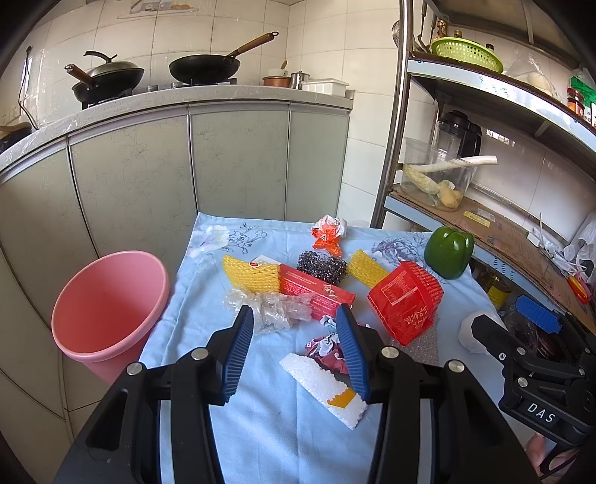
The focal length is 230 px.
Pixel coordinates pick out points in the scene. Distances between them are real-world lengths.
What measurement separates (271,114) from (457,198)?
2.244ft

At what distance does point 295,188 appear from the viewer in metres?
1.004

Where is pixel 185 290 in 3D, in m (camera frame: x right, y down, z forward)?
(-0.151, 0.051, 0.284)

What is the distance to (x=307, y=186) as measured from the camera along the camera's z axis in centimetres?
104.8

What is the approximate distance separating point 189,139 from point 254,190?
1.107 feet

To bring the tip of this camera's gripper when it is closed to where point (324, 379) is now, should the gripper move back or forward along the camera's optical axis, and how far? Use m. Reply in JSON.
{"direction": "forward", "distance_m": 0.059}

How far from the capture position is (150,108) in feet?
1.512

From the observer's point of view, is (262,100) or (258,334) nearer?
(258,334)

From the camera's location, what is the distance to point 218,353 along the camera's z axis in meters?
0.077

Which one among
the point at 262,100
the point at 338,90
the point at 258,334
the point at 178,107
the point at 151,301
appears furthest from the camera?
the point at 338,90

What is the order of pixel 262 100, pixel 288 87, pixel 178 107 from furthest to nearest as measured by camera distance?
pixel 288 87, pixel 262 100, pixel 178 107

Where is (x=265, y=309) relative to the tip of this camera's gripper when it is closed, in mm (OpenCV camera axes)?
(-33, 27, 110)

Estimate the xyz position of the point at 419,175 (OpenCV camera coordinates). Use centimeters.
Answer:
(35.2, -22.0, 56.1)

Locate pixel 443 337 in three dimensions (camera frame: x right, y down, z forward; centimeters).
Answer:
(19.9, 11.5, 24.8)

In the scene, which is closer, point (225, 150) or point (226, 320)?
point (226, 320)

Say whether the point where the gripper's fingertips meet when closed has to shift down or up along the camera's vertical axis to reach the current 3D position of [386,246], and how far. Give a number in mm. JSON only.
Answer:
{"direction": "up", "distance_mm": 47}

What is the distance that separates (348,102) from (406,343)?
1091mm

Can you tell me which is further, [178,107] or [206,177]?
[206,177]

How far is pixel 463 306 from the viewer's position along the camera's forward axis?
0.963ft

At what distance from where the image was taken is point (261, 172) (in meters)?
0.847

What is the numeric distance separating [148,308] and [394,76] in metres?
1.186

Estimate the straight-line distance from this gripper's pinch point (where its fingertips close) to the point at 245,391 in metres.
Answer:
0.125

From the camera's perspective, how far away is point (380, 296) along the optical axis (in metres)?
0.245

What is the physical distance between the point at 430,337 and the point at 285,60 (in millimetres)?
1632

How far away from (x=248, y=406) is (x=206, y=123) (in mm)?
743

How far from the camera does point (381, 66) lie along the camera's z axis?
0.728 metres

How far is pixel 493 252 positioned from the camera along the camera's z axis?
385mm
